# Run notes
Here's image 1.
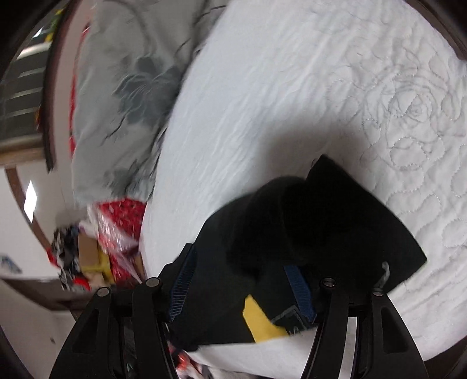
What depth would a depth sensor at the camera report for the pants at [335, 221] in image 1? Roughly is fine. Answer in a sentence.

I'd estimate 10 centimeters.

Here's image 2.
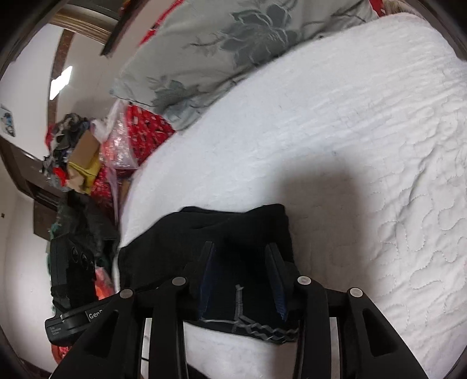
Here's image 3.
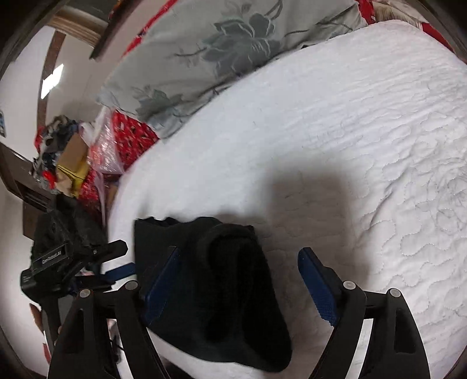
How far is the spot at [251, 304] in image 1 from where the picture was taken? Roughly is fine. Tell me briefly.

Approximately 17 centimeters.

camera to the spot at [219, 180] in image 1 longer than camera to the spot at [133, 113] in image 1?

No.

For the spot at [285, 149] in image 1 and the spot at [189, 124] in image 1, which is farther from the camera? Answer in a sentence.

It would be the spot at [189, 124] in image 1.

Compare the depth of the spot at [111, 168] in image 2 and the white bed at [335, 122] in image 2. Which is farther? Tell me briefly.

the spot at [111, 168] in image 2

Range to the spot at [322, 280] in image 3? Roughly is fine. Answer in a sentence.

The spot at [322, 280] in image 3 sits about 7 centimeters away.

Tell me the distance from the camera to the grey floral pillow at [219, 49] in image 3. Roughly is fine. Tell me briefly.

25 centimeters from the camera.

